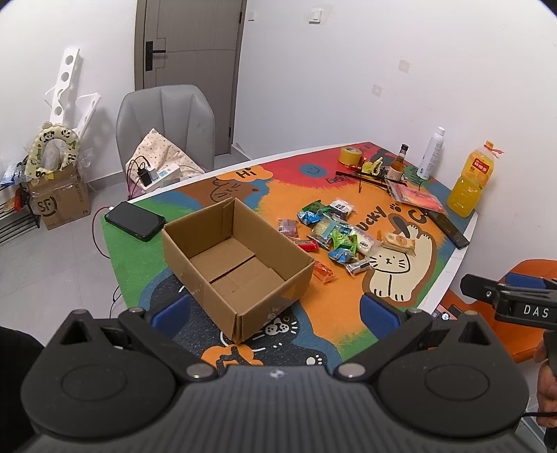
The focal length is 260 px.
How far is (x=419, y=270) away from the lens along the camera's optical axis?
0.548 metres

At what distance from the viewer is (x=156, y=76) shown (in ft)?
5.109

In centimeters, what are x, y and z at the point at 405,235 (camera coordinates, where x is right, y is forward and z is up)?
(35.5, 64.5, -0.5)

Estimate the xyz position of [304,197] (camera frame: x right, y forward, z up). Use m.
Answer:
(0.079, 0.704, 0.097)

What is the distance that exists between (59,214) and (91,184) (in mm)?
433

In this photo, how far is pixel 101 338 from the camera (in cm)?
6.6

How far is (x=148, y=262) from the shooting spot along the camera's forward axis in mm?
469

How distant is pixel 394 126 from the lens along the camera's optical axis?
1.082 metres

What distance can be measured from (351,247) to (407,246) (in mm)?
162

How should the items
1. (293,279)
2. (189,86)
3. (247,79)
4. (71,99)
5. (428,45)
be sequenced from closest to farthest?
(293,279) → (428,45) → (189,86) → (71,99) → (247,79)

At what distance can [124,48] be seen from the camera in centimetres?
125.1

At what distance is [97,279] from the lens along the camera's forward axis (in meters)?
1.196

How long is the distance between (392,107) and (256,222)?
1023mm

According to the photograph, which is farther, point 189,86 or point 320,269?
point 189,86

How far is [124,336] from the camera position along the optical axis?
7.8 centimetres

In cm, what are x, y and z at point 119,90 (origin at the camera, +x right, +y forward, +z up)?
(-115.0, 144.5, 104.9)

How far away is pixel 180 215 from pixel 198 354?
34.0cm

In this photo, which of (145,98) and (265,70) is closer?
(145,98)

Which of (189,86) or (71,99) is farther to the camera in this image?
(71,99)

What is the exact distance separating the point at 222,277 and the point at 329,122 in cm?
125.7

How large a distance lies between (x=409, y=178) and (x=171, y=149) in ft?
3.429

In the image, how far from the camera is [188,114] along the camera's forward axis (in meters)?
1.098

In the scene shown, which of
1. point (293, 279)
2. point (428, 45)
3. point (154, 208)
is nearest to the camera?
point (293, 279)
